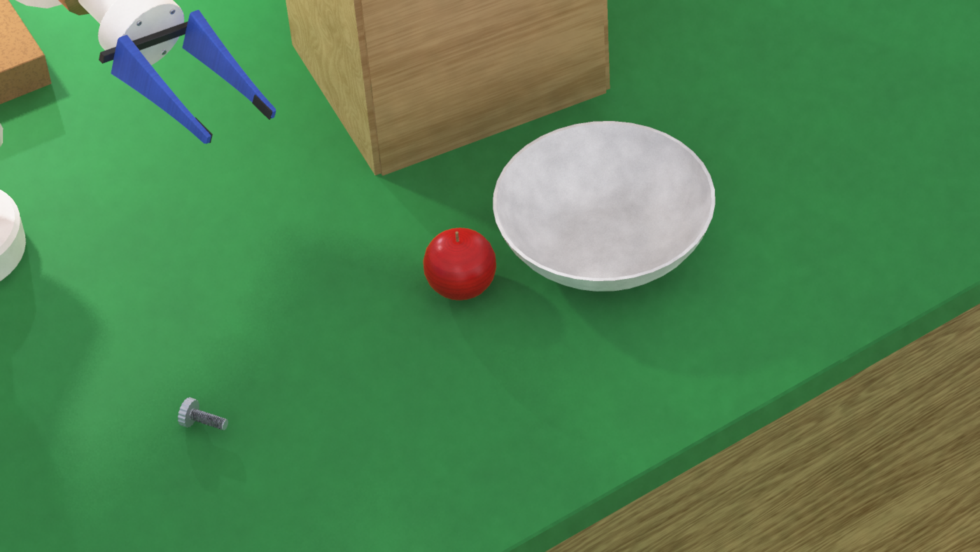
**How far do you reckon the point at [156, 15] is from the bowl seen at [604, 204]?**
It's about 0.43 m.

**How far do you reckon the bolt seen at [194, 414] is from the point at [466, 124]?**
It's about 0.39 m.

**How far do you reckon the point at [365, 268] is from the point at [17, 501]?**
It's about 0.36 m.

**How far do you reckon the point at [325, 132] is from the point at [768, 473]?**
It's about 0.75 m.

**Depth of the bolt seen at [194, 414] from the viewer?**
Its depth is about 2.24 m.

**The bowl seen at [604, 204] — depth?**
2.39 m, roughly.

